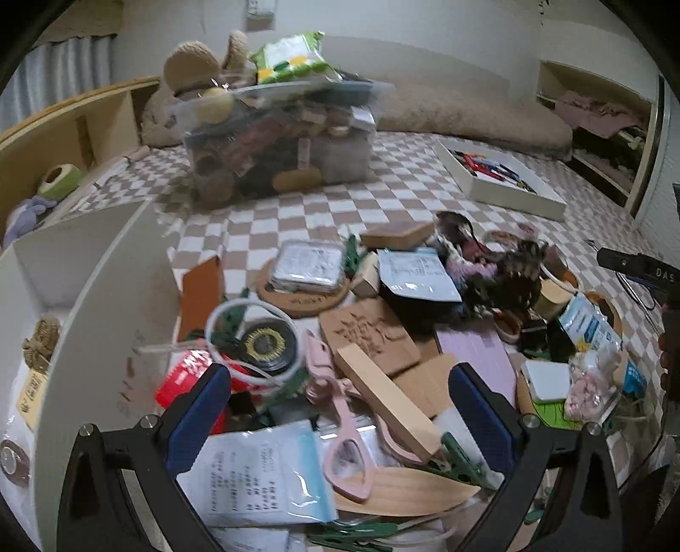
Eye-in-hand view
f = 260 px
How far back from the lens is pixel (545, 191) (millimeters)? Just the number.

468

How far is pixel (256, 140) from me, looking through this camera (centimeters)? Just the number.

34.7

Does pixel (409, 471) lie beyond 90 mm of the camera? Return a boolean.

True

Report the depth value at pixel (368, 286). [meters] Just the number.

0.232

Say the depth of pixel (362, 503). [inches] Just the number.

4.2

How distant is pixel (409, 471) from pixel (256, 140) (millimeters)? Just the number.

443

